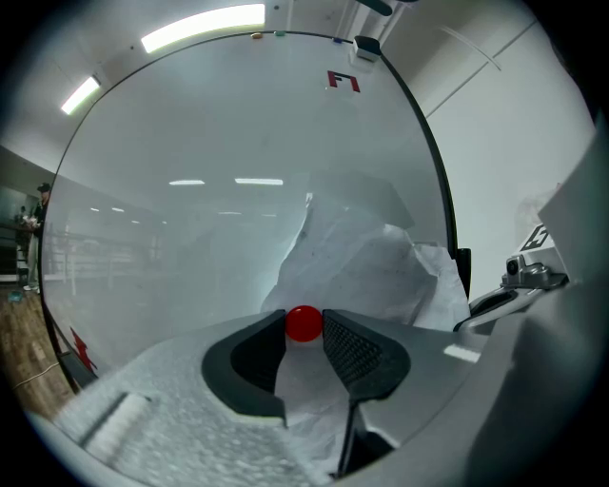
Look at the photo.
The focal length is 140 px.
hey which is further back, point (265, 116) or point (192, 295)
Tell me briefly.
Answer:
Point (265, 116), it's more distant.
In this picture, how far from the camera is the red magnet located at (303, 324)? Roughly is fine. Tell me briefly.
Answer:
Approximately 101 mm.
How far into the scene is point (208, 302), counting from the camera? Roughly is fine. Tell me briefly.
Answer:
It's roughly 102 mm from the lens.
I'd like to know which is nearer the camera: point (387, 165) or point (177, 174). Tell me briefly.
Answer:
It's point (177, 174).
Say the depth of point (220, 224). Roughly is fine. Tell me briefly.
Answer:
Roughly 110 mm from the viewpoint.
